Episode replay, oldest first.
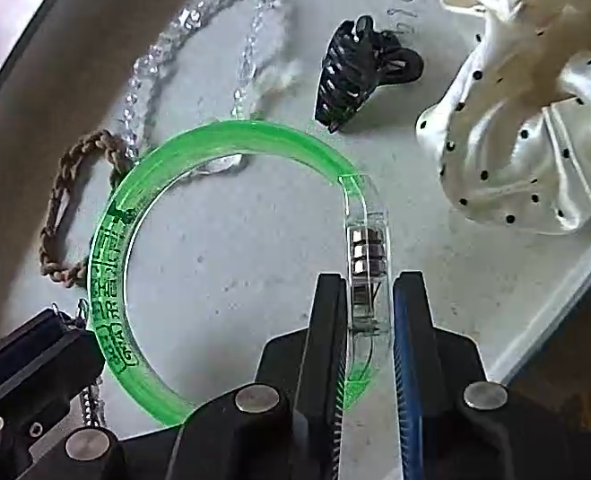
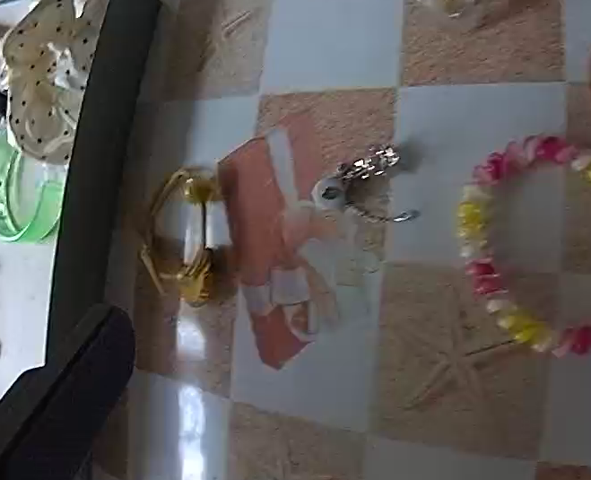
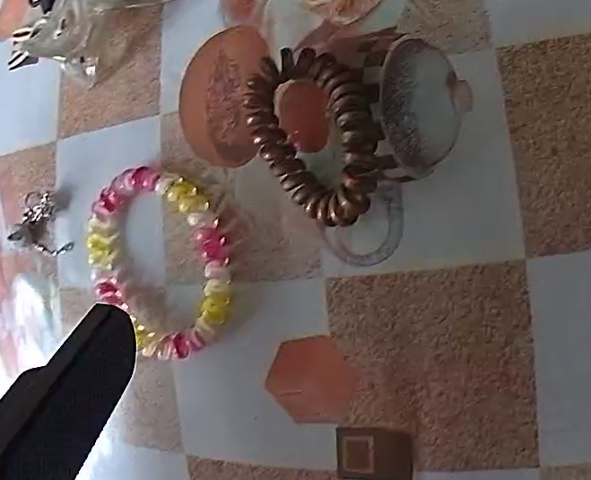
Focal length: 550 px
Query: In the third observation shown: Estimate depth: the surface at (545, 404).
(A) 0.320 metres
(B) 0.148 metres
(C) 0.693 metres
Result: B
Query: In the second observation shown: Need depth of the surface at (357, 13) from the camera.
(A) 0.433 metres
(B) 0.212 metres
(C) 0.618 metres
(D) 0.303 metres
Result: B
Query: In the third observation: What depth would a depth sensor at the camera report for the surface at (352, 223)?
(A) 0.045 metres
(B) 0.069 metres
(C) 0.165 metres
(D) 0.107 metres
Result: C
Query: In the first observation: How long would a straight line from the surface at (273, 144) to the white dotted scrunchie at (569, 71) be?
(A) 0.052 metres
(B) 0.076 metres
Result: B
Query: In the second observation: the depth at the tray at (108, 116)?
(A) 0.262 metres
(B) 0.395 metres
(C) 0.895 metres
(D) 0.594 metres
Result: A
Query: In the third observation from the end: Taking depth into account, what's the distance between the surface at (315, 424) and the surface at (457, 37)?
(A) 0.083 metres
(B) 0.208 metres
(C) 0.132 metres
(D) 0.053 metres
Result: C
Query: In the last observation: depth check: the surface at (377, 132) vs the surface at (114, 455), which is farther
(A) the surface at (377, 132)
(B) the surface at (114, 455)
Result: B
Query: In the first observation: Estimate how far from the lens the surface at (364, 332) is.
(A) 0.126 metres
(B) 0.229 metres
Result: A
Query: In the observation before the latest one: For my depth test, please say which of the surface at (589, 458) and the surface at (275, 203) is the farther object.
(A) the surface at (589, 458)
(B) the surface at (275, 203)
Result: B
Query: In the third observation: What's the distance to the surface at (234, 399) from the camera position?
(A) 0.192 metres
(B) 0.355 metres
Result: A
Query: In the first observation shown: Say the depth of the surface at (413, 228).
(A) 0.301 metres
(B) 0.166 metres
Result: B
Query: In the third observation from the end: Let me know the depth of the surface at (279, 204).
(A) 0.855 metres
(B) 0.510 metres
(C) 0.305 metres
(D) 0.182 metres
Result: D
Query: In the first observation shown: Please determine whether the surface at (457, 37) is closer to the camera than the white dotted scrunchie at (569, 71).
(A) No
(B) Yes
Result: A
